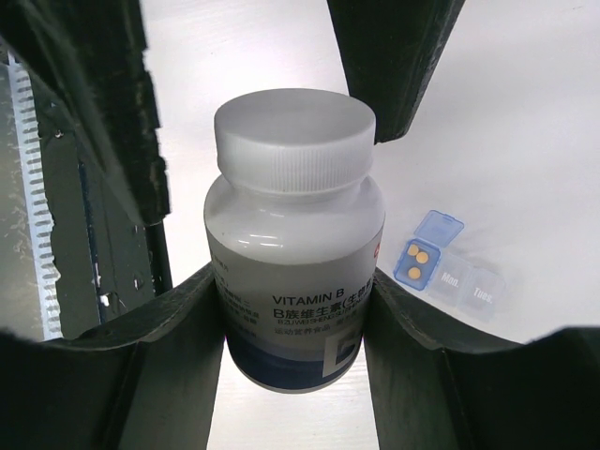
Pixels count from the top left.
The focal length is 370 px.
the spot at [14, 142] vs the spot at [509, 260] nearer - the spot at [509, 260]
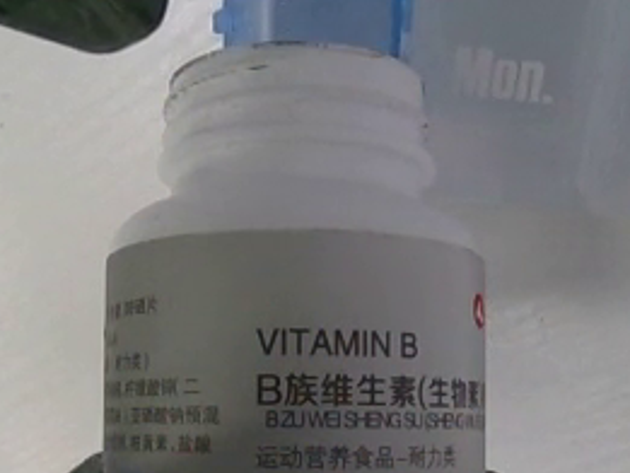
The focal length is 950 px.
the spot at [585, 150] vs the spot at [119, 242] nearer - the spot at [119, 242]
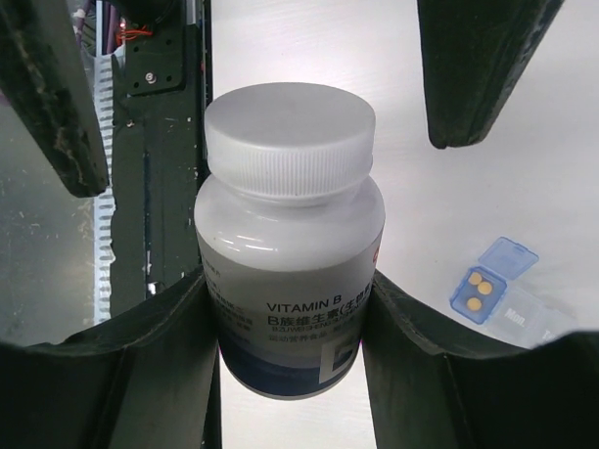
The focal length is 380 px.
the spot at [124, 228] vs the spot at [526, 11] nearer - the spot at [526, 11]
